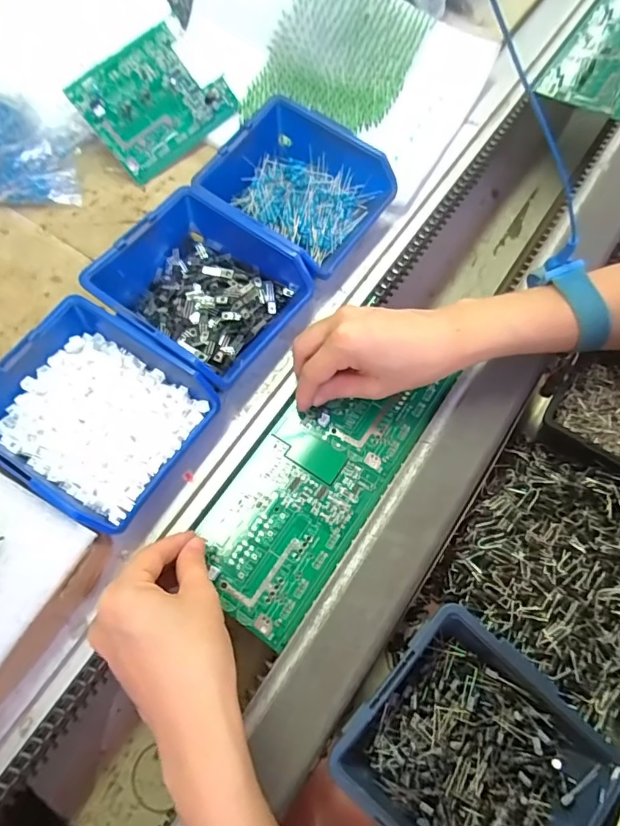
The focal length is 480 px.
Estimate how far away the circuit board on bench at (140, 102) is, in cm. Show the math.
Edges: (117, 159), (222, 77)
Actual span ≈ 12.5 cm
Span in the image = √((222 - 117)² + (159 - 77)²) = 133 px
Depth = focal length · actual span / span in the image = 480 · 12.5 / 133 = 45.1 cm
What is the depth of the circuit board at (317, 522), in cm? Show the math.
Edges: (453, 375), (274, 651)
Actual span ≈ 23.9 cm
Span in the image = √((453 - 274)² + (651 - 375)²) = 329 px
Depth = focal length · actual span / span in the image = 480 · 23.9 / 329 = 34.9 cm
